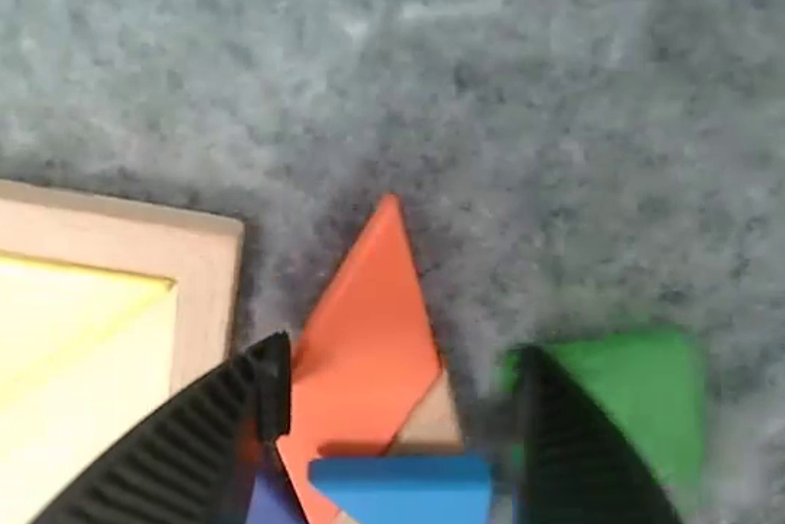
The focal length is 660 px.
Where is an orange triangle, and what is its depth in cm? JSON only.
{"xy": [370, 340], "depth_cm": 11.9}
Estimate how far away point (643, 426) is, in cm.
12.5
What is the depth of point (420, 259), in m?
0.121
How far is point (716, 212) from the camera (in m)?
0.115
